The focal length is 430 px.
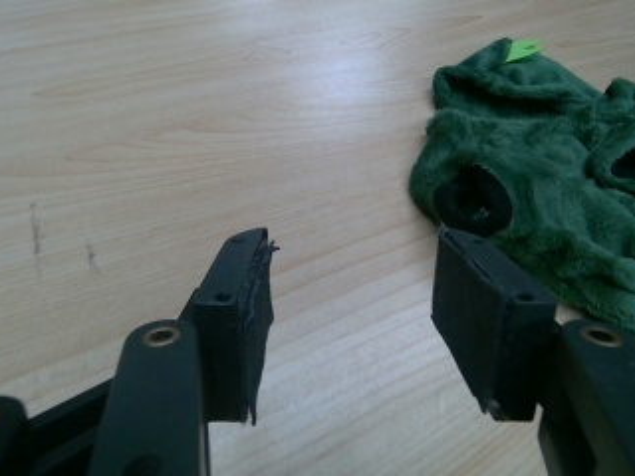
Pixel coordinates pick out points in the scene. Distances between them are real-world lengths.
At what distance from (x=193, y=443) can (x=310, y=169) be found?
18.9 centimetres

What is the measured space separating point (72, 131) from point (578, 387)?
0.243 m

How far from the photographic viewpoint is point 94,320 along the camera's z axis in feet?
0.550

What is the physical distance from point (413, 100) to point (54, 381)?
24.2 centimetres

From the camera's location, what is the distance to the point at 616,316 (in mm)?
183

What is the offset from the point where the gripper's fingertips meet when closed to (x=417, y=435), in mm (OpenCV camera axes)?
(30, 67, 48)

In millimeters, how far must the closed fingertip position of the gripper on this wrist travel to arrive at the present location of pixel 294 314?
75

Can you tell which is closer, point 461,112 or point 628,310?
point 628,310

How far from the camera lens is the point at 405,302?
0.628 ft

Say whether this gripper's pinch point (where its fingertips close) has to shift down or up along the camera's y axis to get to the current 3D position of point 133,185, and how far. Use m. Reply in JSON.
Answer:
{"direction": "up", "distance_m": 0.032}

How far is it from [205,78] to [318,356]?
7.20 inches

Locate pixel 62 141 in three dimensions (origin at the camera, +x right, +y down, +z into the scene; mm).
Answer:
(-132, -50, 217)

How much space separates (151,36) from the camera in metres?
0.277

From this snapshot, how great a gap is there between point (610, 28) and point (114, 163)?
1.311 ft

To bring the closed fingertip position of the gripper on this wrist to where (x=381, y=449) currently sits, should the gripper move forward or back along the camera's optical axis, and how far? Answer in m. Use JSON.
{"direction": "forward", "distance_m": 0.044}

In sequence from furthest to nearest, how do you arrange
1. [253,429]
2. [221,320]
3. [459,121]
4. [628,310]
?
[459,121] > [628,310] > [253,429] > [221,320]

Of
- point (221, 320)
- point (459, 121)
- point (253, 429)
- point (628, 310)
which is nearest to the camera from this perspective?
point (221, 320)

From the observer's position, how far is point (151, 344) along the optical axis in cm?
6.7

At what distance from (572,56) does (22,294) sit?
386 millimetres

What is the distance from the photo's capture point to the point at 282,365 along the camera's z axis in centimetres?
16.8

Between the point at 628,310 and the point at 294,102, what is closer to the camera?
the point at 628,310

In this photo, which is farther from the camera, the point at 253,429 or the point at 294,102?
the point at 294,102

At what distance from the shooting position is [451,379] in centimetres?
17.4

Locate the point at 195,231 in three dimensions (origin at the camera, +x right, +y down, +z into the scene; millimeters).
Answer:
(-57, -3, 198)

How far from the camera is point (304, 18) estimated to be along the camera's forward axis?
31.1cm

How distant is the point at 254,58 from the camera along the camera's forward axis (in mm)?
277

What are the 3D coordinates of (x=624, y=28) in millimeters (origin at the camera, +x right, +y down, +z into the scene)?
(256, -175, 363)
